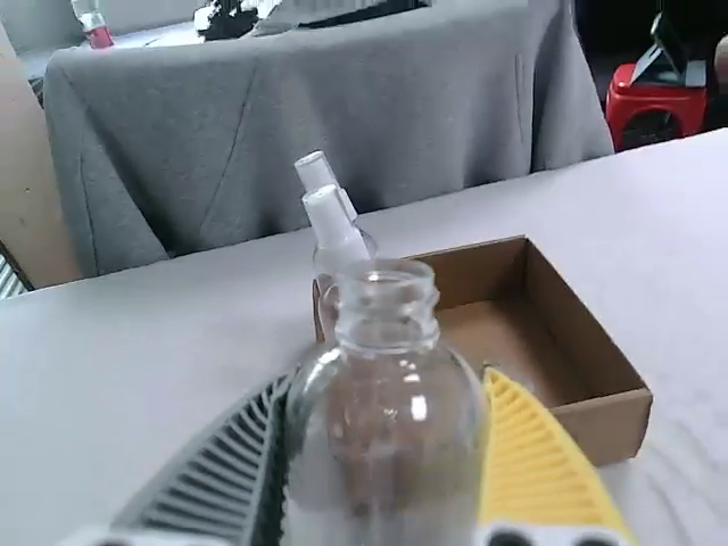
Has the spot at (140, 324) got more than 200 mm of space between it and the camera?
Yes
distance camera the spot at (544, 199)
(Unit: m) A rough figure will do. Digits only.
0.49
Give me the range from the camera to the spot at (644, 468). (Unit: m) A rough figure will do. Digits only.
0.27
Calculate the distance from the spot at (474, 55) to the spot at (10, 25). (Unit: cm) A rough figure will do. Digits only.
157
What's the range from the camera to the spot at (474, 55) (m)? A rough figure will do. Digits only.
0.45
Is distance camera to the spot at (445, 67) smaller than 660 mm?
Yes
